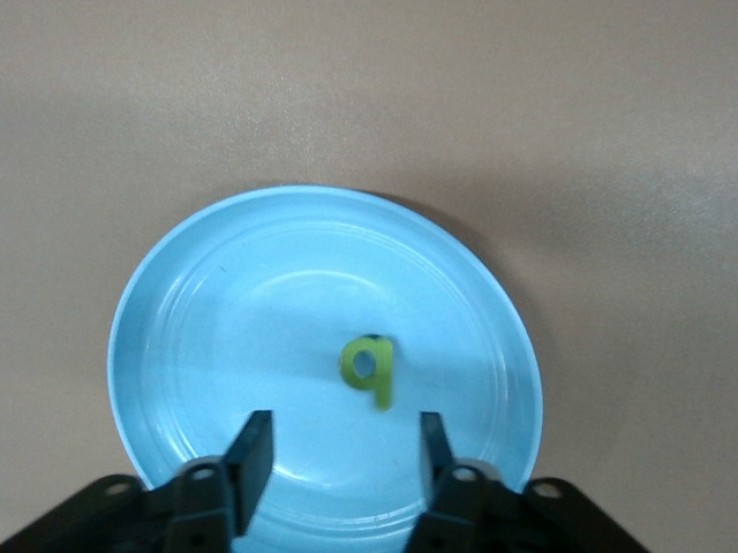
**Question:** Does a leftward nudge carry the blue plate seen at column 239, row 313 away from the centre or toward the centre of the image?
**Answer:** away from the centre

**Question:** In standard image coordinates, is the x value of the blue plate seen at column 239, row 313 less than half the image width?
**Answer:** yes

